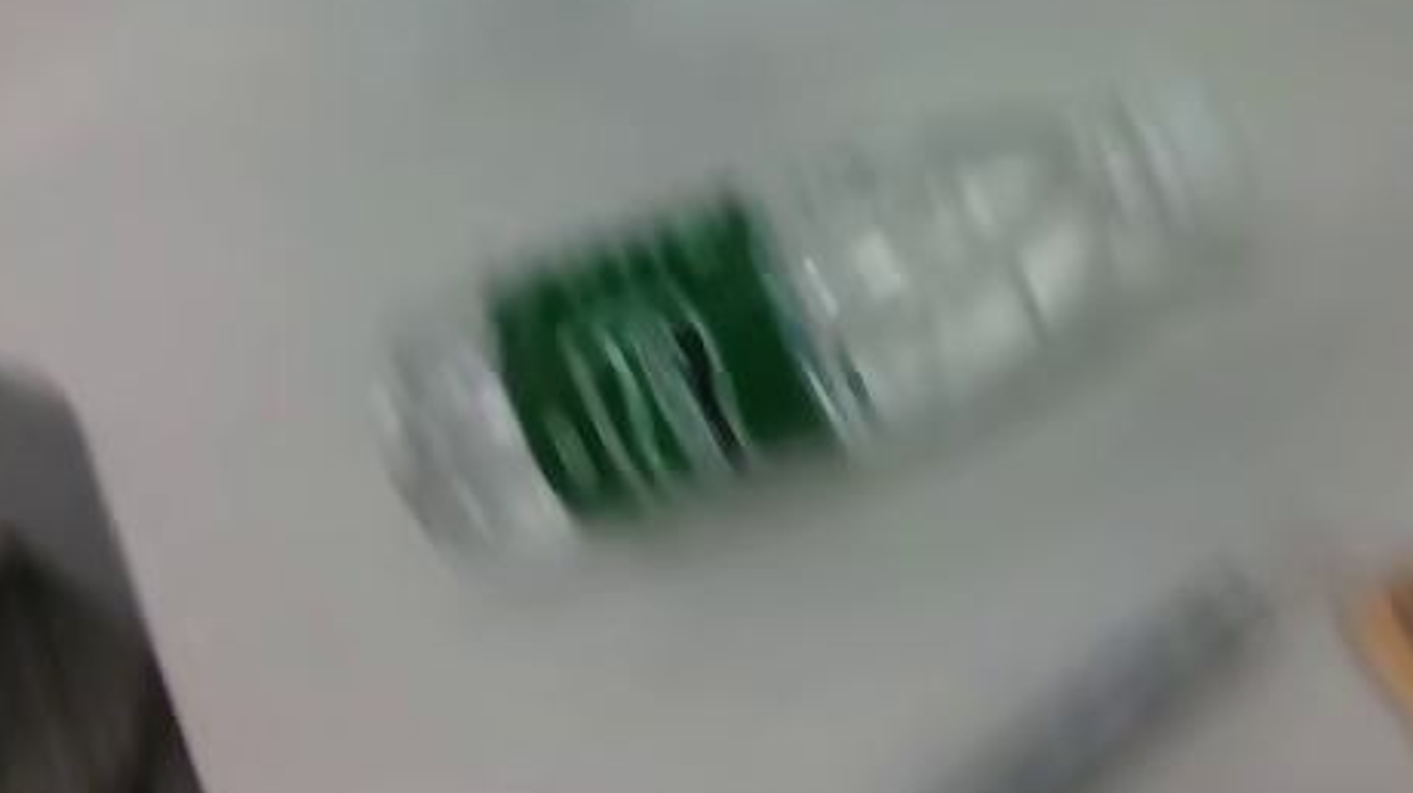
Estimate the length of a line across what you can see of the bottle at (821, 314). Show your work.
True size ≈ 18.9 cm
Opposite edges: (384, 450), (1238, 185)
Size in pixels = sqrt((1238 - 384)^2 + (450 - 185)^2) = 894 px
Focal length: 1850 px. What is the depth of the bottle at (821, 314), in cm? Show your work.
Distance = focal length * true size / size in pixels = 1850 * 18.9 / 894 = 39.1 cm
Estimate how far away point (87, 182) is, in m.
0.536
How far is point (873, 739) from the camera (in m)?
0.349
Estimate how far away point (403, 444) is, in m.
0.371
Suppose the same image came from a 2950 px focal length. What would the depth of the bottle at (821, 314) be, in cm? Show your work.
Distance = focal length * true size / size in pixels = 2950 * 18.9 / 894 = 62.4 cm
